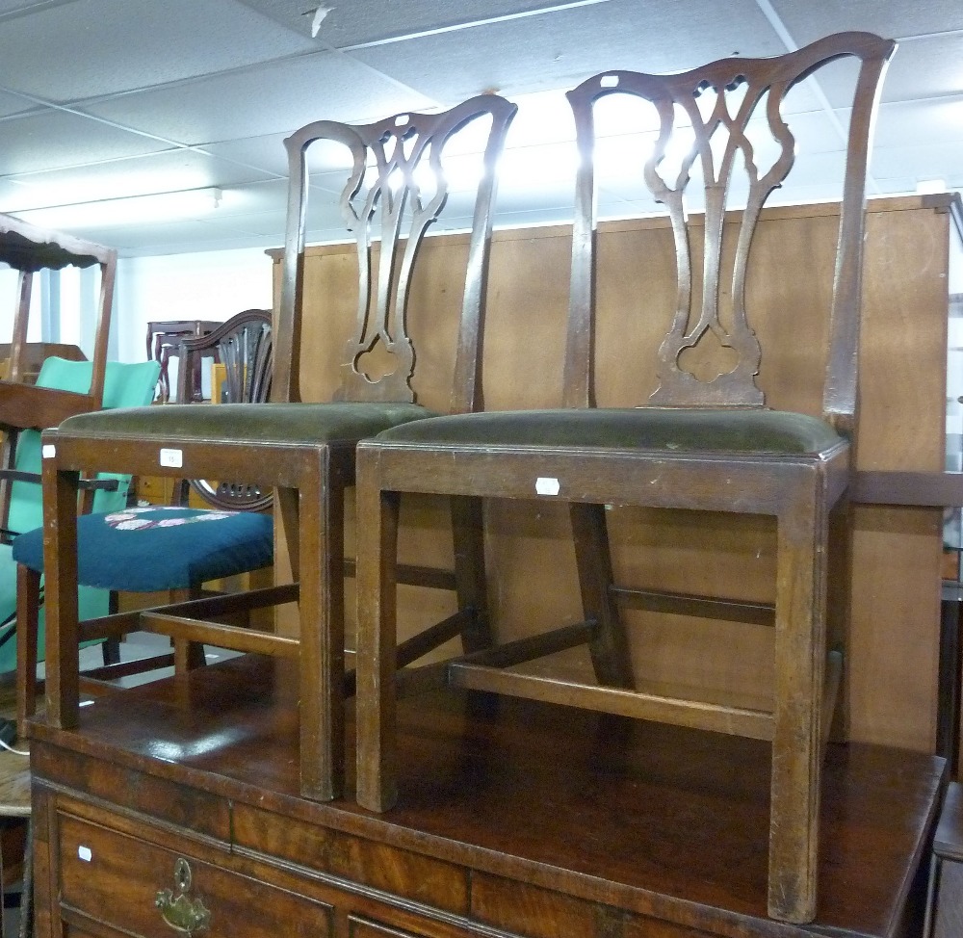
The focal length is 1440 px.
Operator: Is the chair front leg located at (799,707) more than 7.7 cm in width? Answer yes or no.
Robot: no
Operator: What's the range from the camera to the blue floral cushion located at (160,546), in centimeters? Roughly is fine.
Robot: Estimated at 224 cm.
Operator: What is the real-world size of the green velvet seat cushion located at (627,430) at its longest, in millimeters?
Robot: 470 mm, roughly.
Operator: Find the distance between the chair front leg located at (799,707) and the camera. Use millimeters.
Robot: Roughly 1384 mm from the viewpoint.
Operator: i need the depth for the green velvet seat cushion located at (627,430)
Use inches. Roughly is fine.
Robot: It's roughly 58 in from the lens.
